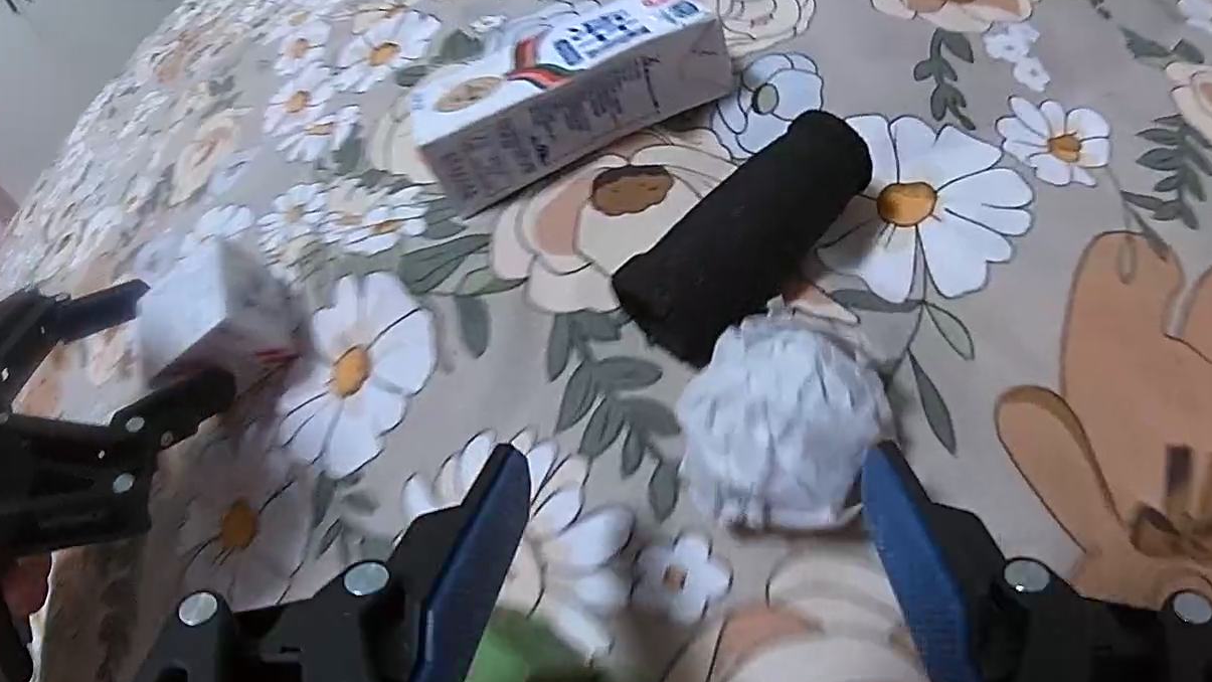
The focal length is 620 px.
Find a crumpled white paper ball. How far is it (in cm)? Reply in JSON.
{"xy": [782, 431], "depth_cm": 11.8}
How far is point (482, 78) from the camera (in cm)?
21.4
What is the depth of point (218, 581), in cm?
15.5
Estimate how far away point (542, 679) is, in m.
0.113
